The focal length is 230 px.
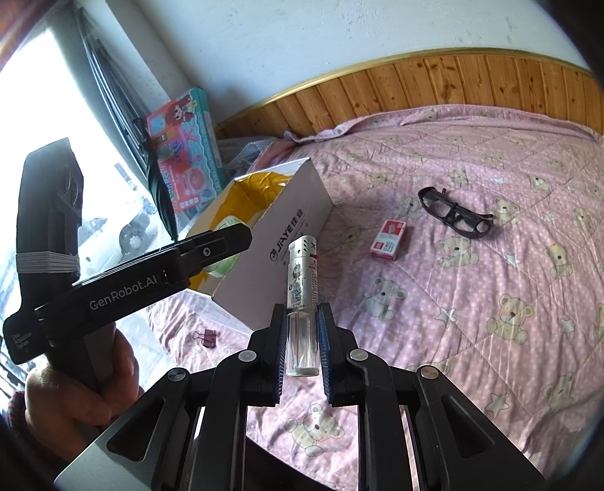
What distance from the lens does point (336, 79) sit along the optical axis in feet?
1.917

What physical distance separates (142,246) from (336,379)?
4.679 metres

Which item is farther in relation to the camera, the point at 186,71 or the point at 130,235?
the point at 130,235

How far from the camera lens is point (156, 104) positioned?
31.74 inches

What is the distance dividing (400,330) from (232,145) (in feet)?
2.946

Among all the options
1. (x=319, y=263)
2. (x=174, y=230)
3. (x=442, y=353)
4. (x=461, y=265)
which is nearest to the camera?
(x=442, y=353)

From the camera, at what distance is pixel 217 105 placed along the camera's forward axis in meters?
0.871

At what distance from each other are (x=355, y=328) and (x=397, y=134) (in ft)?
1.803

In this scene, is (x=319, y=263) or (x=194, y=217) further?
(x=194, y=217)

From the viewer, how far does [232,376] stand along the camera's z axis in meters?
0.063

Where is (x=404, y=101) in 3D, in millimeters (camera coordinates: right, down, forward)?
(315, -443, 537)

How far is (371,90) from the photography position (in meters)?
0.561

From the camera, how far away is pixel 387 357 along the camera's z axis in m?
0.232

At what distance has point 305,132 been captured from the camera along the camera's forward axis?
806 mm

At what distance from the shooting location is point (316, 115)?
72.7cm

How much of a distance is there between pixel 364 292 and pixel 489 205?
262 mm

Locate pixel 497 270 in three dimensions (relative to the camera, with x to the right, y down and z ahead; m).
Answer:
(0.258, 0.026, 0.220)

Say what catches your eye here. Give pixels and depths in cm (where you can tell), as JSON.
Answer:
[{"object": "slim cylindrical spray bottle", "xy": [302, 276], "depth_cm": 12.3}, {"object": "cardboard box", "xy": [287, 242]}, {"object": "quilted bear-print sheet", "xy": [491, 302], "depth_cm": 20.2}]
